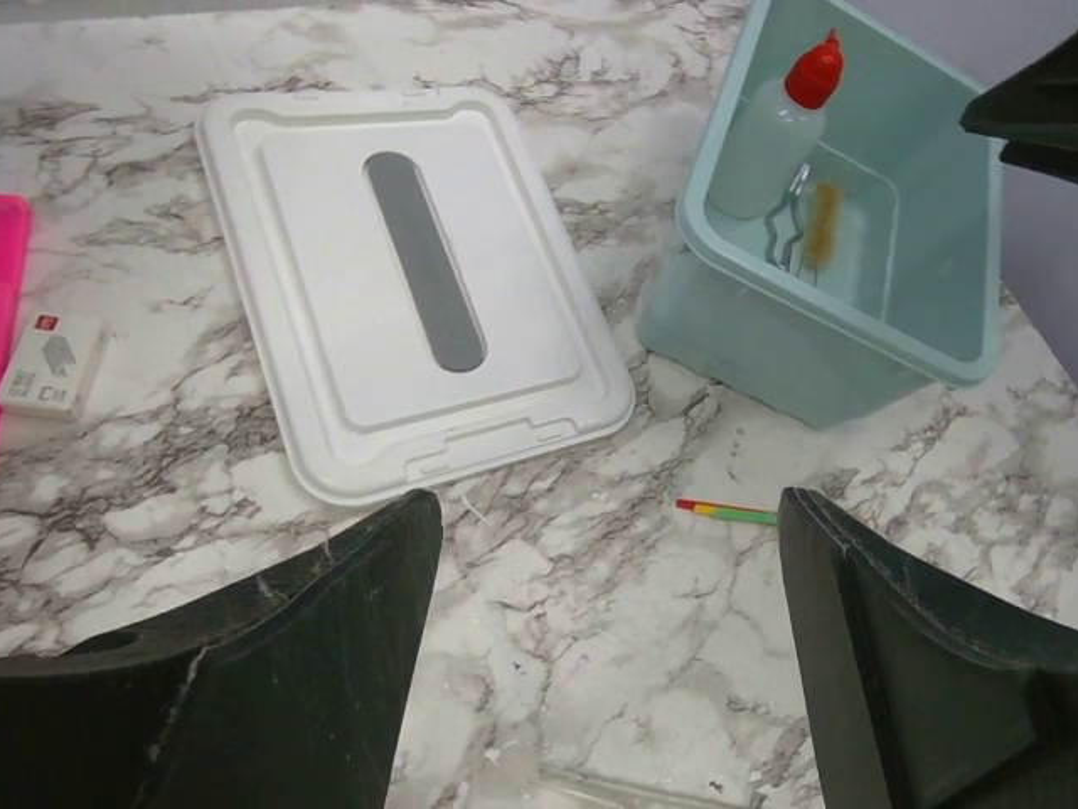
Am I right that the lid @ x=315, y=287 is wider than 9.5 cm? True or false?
true
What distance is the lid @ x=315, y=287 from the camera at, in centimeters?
Its depth is about 43.5 cm.
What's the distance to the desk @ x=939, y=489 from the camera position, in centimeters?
Maybe 57.5 cm.
